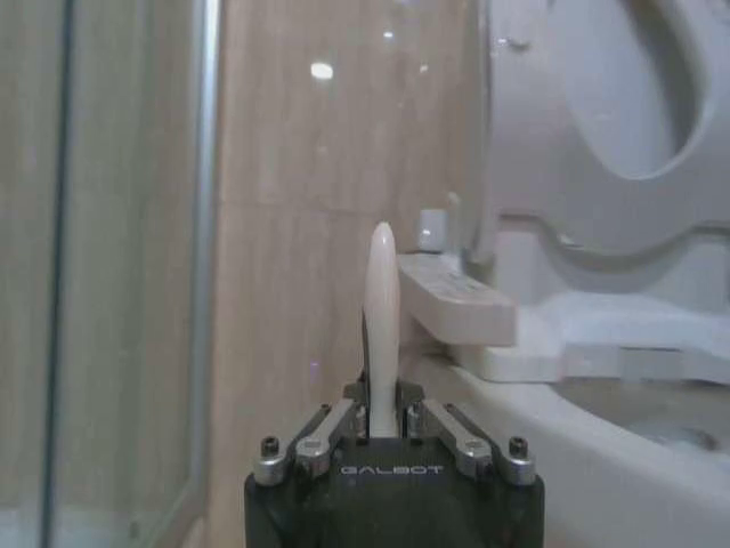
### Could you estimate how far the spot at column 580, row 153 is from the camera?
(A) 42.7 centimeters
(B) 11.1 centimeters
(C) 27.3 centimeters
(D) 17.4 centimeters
(A) 42.7 centimeters

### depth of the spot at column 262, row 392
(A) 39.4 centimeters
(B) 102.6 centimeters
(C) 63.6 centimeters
(C) 63.6 centimeters

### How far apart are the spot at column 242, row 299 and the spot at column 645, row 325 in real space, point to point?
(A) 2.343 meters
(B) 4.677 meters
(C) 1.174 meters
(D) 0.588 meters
(D) 0.588 meters

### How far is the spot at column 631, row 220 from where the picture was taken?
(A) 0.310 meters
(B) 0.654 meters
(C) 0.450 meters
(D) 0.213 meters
(C) 0.450 meters

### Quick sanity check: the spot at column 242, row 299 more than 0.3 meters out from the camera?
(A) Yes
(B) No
(A) Yes

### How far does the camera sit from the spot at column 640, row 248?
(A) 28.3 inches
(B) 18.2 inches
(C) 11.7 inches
(B) 18.2 inches

